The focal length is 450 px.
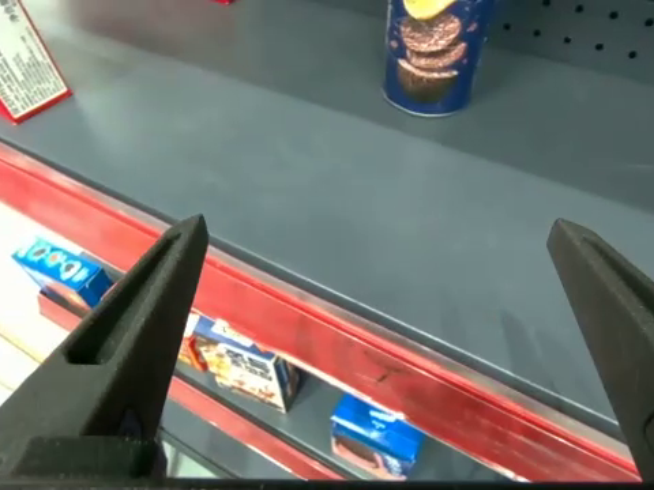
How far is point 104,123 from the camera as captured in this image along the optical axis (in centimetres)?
33.0

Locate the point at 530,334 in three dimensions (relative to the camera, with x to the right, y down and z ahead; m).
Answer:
(0.102, 0.045, 0.219)

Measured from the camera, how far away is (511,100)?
332 mm

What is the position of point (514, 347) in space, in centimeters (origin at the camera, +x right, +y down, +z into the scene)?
(9.2, 5.1, 21.4)

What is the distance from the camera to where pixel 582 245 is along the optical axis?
0.345 ft

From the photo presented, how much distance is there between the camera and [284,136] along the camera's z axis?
0.310 meters

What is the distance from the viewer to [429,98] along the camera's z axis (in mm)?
313

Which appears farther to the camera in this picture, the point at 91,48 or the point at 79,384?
the point at 91,48

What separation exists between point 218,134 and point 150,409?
255 mm

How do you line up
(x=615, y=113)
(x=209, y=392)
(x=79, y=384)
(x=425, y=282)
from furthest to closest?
1. (x=209, y=392)
2. (x=615, y=113)
3. (x=425, y=282)
4. (x=79, y=384)

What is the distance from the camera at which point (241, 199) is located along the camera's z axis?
10.87 inches

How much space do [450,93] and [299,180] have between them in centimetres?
12.7

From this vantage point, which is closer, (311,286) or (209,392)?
(311,286)

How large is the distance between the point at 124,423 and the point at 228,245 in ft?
0.601

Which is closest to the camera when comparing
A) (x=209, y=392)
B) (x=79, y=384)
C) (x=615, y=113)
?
(x=79, y=384)

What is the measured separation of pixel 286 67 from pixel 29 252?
0.523 metres

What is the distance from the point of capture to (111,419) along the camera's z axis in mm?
73

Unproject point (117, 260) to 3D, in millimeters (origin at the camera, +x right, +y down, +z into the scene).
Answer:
(-143, 11, 313)

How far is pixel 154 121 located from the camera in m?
0.327

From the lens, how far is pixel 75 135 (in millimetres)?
322

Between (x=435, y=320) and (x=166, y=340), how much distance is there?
157 mm

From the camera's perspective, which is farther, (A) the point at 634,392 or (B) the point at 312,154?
(B) the point at 312,154

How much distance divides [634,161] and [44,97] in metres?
0.425
